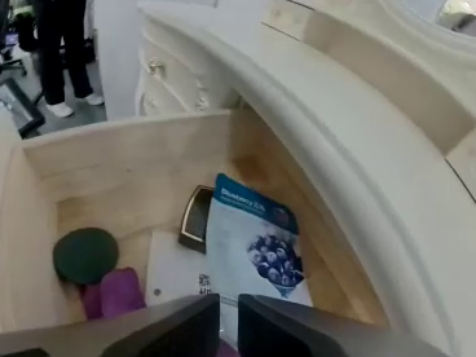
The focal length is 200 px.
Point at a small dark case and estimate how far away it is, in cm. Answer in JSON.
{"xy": [194, 219], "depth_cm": 17.8}
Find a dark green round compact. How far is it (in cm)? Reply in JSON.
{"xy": [86, 255], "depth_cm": 14.4}
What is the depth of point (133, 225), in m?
0.180
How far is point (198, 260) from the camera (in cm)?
17.8
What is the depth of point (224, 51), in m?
0.158
